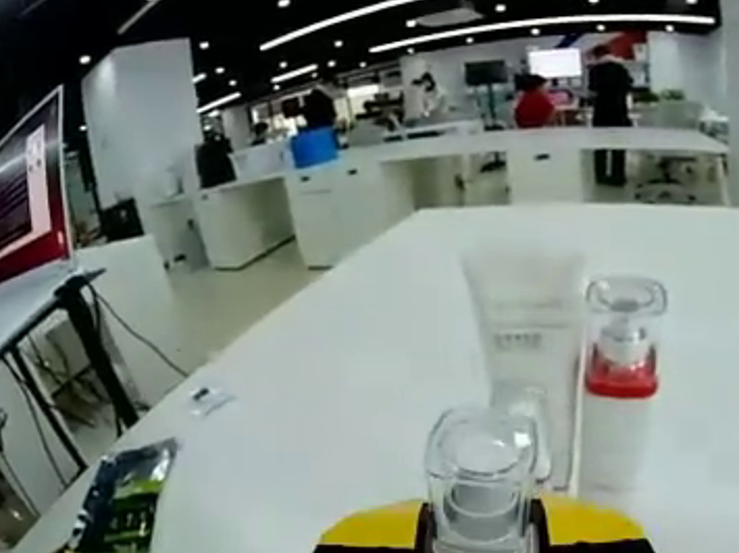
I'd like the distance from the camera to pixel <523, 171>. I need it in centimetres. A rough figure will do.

215 centimetres

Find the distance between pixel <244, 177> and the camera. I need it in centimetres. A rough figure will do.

338 centimetres

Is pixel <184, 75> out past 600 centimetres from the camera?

no

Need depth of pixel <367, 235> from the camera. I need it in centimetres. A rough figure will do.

293 centimetres

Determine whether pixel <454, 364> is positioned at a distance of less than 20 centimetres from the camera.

no

